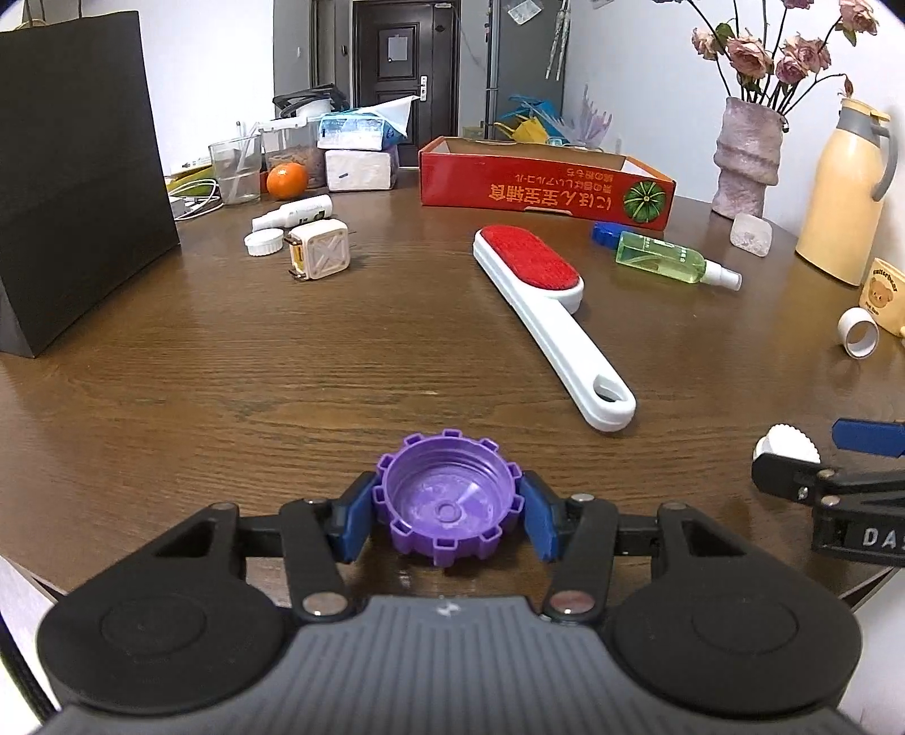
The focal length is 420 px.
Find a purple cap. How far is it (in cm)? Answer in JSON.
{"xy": [444, 493], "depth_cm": 15.1}
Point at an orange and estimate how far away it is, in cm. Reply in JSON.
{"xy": [287, 180], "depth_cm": 53.8}
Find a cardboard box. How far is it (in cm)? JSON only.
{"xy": [523, 177], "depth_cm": 46.5}
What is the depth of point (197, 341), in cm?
25.7
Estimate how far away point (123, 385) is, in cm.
21.7
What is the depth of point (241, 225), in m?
0.466
